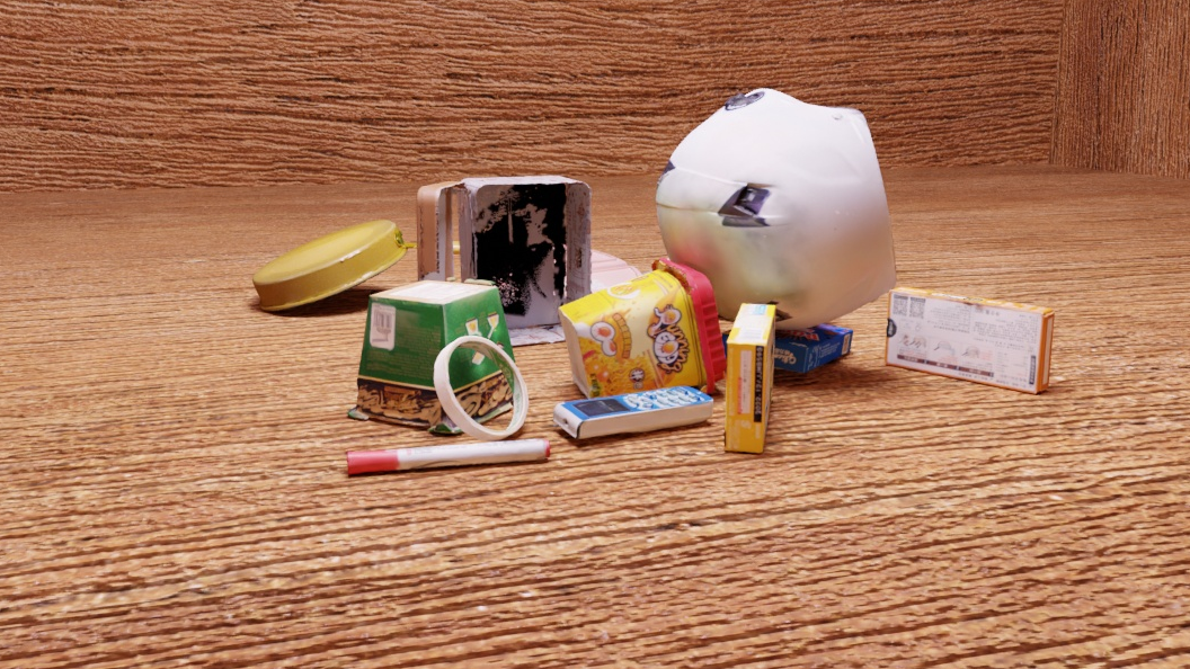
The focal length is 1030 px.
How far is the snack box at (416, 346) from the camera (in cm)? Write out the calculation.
Endpoints: (360, 356), (511, 356)
Real size ≈ 12.7 cm
Size in the image = 511 - 360 = 151 px
Depth = focal length * real size / size in the image = 1030 * 12.7 / 151 = 86.6 cm
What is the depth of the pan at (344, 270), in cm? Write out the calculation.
Endpoints: (260, 306), (415, 243)
Real size ≈ 21.3 cm
Size in the image = sqrt((415 - 260)^2 + (306 - 243)^2) = 167 px
Depth = focal length * real size / size in the image = 1030 * 21.3 / 167 = 131.4 cm
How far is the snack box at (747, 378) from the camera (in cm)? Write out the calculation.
Endpoints: (752, 303), (746, 452)
Real size ≈ 11.9 cm
Size in the image = sqrt((752 - 746)^2 + (452 - 303)^2) = 149 px
Depth = focal length * real size / size in the image = 1030 * 11.9 / 149 = 82.3 cm
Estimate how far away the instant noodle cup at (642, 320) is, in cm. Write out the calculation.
Endpoints: (562, 327), (720, 327)
Real size ≈ 14.1 cm
Size in the image = 720 - 562 = 158 px
Depth = focal length * real size / size in the image = 1030 * 14.1 / 158 = 91.9 cm
